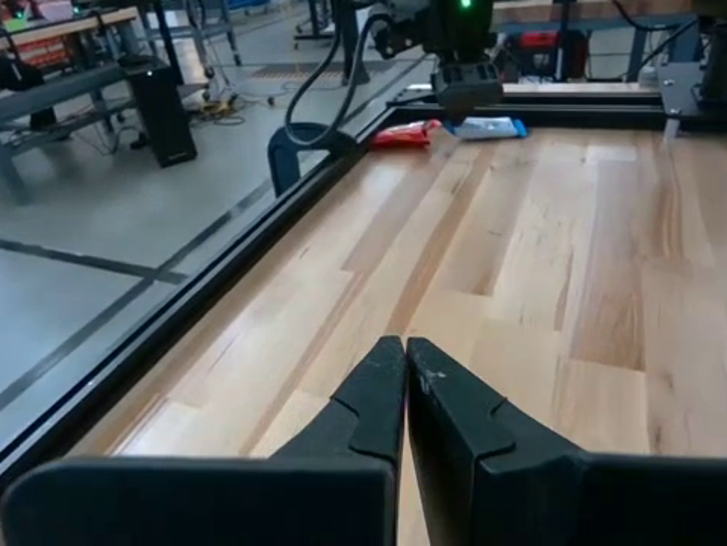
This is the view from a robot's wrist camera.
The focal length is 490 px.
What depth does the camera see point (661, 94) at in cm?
about 55cm
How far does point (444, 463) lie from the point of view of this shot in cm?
about 7cm
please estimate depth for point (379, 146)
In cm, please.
about 57cm
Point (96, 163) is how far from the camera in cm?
about 342cm
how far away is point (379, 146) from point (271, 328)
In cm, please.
about 32cm
